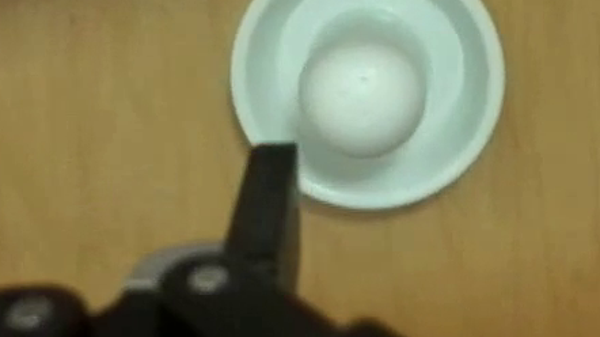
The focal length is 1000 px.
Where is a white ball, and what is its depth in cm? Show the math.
Location: (361, 84)
Edges: (300, 99), (424, 99)
Apparent size = 424 - 300 = 124 px
True size ≈ 4.1 cm
Depth = focal length * true size / apparent size = 1000 * 4.1 / 124 = 33.1 cm
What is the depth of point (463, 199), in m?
0.394
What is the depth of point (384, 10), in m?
0.371
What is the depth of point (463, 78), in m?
0.372
